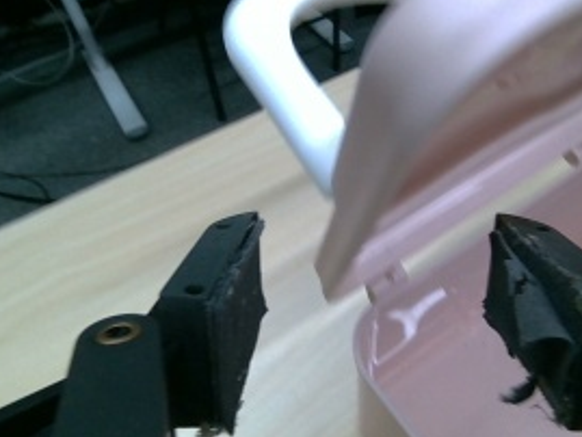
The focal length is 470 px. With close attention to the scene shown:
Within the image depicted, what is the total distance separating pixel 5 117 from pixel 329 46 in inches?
42.47

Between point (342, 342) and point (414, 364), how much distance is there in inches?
2.07

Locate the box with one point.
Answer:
(570, 226)

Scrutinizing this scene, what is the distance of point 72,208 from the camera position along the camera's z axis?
445 mm

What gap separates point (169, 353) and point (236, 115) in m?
1.447

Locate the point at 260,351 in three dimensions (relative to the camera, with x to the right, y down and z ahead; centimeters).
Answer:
(-2.1, 9.6, 34.0)

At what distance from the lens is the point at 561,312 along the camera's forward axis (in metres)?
0.073

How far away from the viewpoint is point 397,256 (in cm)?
22.1

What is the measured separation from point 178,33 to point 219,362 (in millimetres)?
1884

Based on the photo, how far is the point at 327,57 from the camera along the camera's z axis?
1.629 metres

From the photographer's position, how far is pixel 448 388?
1.000 ft

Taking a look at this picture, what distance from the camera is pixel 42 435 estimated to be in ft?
0.220

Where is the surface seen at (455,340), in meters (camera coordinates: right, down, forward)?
(0.117, 0.087, 0.323)

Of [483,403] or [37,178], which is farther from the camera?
[37,178]

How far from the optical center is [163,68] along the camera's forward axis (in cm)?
165.6

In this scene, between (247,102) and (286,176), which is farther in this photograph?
(247,102)

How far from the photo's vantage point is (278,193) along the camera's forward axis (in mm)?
429
